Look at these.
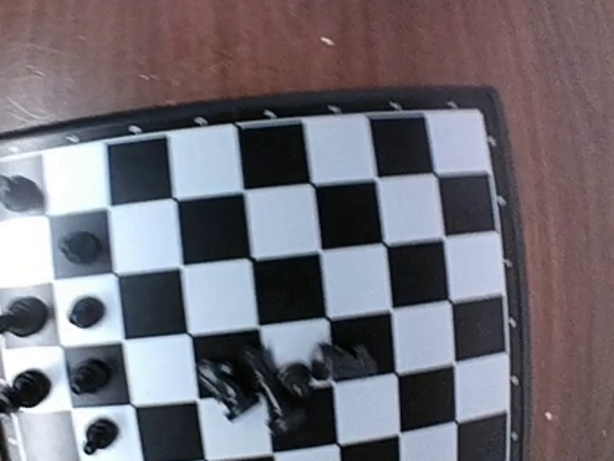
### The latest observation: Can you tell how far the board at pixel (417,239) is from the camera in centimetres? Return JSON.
{"value_cm": 24.1}

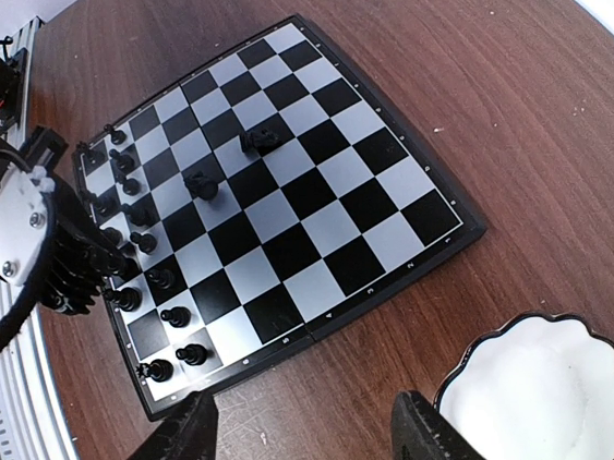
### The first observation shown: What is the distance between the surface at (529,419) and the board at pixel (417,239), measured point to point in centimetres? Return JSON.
{"value_cm": 12.1}

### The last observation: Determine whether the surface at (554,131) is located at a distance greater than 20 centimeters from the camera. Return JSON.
{"value": true}

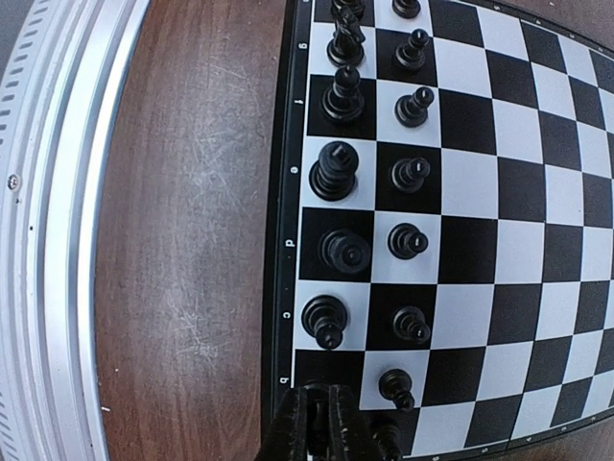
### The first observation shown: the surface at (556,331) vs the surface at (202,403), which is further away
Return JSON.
{"value": "surface at (556,331)"}

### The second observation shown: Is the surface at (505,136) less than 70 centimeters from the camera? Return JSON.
{"value": true}

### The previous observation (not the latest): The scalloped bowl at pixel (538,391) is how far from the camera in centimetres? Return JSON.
{"value_cm": 20.3}

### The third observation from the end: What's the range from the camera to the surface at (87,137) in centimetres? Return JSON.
{"value_cm": 22.1}

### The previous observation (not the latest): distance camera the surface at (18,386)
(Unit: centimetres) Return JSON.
{"value_cm": 27.5}

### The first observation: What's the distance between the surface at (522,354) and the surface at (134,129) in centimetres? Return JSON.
{"value_cm": 22.8}

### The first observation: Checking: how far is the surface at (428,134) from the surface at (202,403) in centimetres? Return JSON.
{"value_cm": 17.2}

